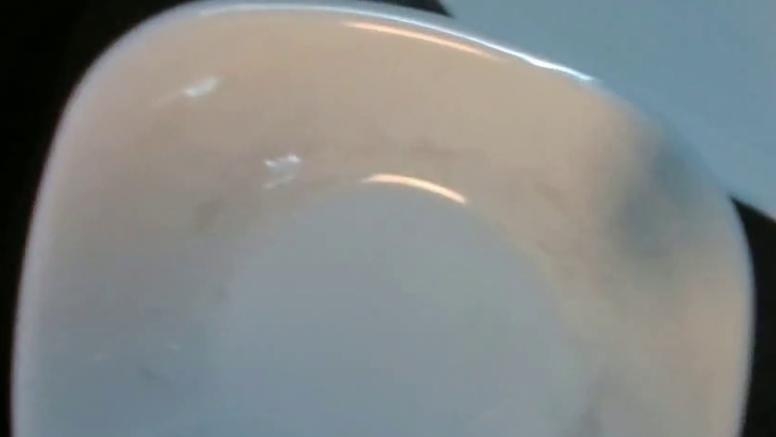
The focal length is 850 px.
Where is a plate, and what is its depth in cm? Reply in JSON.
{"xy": [388, 270], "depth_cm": 17.4}
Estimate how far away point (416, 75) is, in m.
0.15
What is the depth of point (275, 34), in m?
0.14
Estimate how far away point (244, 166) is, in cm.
16.3
